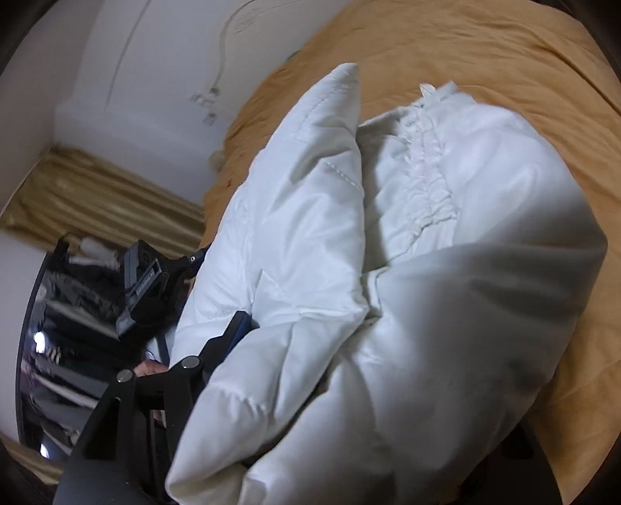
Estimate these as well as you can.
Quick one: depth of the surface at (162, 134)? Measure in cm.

159.4 cm, roughly.

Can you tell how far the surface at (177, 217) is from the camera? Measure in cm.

It's roughly 189.8 cm from the lens.

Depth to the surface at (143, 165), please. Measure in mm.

Somewhere near 1739 mm.

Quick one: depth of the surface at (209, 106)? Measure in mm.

I'd say 1483 mm.

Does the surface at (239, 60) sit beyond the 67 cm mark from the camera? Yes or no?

yes

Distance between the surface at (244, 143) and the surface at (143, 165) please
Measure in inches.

51.5 in or so.

